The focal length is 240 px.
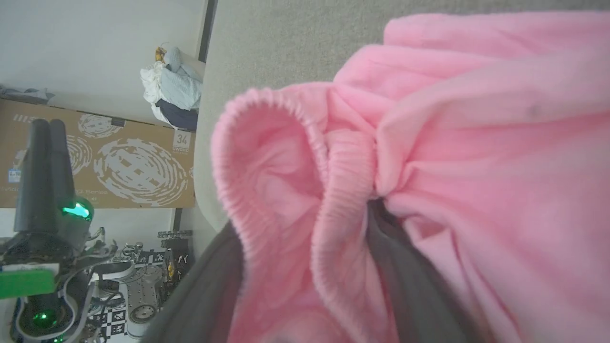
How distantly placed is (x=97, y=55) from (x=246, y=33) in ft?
5.384

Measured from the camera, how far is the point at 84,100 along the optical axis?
133.3 cm

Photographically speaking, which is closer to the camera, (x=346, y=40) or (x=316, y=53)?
(x=346, y=40)

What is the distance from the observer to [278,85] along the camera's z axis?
20.9 cm

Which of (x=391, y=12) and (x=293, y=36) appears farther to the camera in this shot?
(x=293, y=36)

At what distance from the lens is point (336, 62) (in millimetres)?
149

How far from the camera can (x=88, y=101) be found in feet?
4.451

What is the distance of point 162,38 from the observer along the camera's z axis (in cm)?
148.6

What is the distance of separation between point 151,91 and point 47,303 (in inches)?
53.15

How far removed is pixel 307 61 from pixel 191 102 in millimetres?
1294

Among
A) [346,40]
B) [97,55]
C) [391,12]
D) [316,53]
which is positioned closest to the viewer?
[391,12]

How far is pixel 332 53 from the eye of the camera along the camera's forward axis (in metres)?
0.153

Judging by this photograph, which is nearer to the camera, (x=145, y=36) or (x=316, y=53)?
(x=316, y=53)

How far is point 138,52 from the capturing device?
4.732 feet

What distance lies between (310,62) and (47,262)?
0.880ft

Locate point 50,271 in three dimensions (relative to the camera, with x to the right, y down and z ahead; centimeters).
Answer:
(-21.2, 8.5, 18.5)

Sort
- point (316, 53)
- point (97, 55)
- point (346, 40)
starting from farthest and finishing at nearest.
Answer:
1. point (97, 55)
2. point (316, 53)
3. point (346, 40)

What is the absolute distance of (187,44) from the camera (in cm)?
158.4

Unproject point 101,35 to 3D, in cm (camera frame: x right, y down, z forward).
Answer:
(-118.8, -78.8, 131.8)

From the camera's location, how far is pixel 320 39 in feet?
0.535

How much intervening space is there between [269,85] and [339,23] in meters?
0.092

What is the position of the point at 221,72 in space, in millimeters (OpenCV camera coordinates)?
(-124, -146, 352)

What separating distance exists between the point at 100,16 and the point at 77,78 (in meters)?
0.385
